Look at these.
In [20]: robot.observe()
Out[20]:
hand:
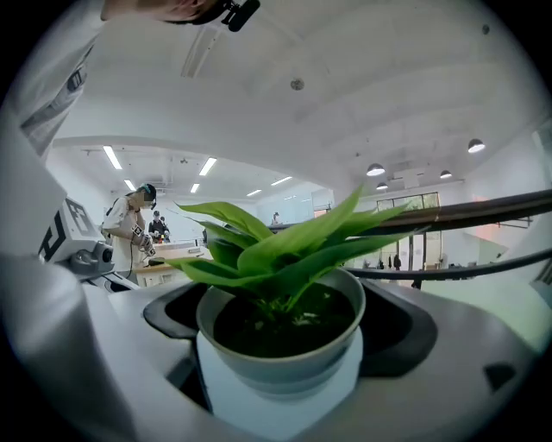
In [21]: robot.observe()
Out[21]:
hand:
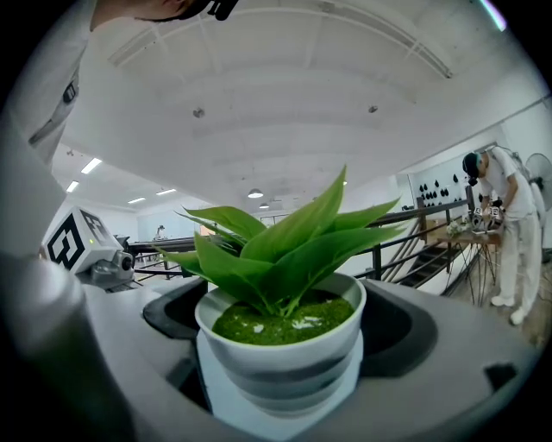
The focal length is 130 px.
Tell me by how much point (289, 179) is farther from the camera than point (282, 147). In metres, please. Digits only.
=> 2.17
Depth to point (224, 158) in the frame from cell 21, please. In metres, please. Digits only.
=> 3.98
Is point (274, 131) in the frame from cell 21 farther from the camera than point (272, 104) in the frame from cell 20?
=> Yes.
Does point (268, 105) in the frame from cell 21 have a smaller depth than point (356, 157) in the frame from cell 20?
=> Yes.
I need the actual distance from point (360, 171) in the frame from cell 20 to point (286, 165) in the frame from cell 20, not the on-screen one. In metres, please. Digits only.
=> 3.96
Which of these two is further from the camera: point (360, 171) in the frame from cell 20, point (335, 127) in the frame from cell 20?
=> point (360, 171) in the frame from cell 20
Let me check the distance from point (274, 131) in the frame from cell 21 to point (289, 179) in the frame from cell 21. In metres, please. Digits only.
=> 2.96
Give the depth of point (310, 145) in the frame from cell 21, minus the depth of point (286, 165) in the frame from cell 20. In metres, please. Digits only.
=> 0.94
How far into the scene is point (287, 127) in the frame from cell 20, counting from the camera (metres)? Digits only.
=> 2.75
